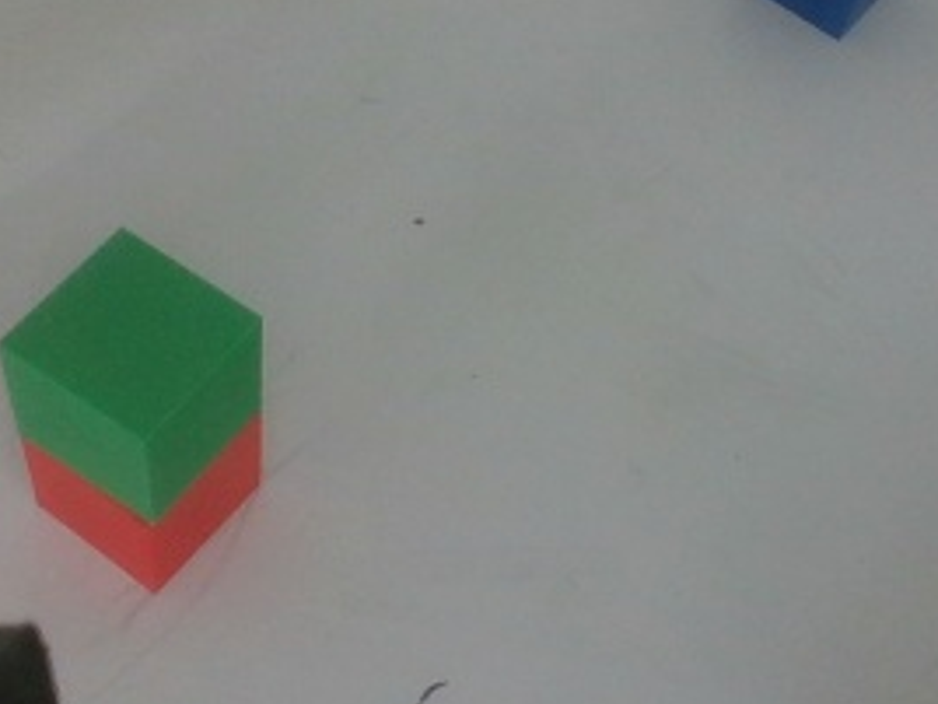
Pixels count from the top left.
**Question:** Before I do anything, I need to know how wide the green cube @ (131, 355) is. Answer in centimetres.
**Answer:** 6.6

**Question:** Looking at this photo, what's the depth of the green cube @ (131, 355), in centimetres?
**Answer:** 42.1

